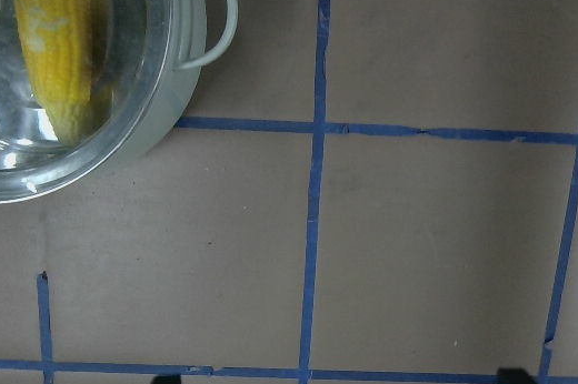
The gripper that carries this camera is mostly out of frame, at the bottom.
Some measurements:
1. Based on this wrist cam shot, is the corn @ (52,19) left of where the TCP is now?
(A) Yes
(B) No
(A) Yes
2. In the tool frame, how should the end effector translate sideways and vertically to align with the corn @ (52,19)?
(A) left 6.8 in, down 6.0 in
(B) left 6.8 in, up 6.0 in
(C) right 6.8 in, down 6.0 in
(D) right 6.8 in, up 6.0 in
(B) left 6.8 in, up 6.0 in
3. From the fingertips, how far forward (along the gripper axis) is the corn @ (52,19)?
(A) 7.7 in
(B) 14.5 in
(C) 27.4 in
(A) 7.7 in
